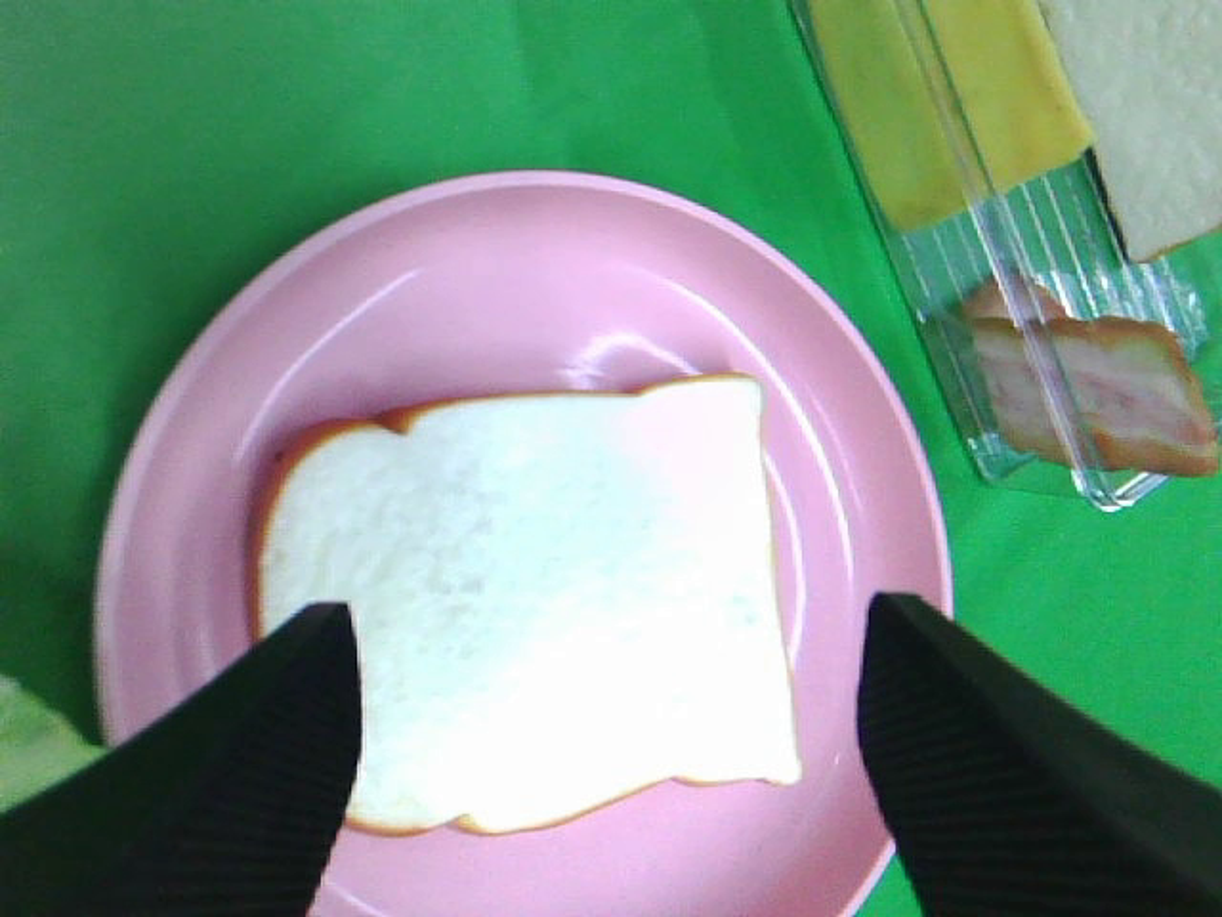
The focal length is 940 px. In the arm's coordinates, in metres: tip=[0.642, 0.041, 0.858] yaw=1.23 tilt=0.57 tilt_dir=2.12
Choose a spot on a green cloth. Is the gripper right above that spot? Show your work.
Green cloth: pixel (184, 138)
Where the gripper would land: (429, 584)
Error right in the picture ≈ -0.055 m
Error up in the picture ≈ 0.104 m
Picture right, in the arm's axes = (cos(yaw), sin(yaw)) = (cos(1.23), sin(1.23)) = (0.334, 0.942)
Picture up, in the arm's axes = (-sin(yaw), cos(yaw)) = (-0.942, 0.334)
Move = error right × picture right + error up × picture up = -0.055 × (0.334, 0.942) + 0.104 × (-0.942, 0.334) = (-0.116, -0.017) m
Goal = tip + move = (0.642, 0.041) + (-0.116, -0.017) = (0.526, 0.024) m
Length of the move = √((-0.116)² + (-0.017)²) = 0.117 m
Lined up (within 0.02 m)? 0.117 ≥ 0.02, so no
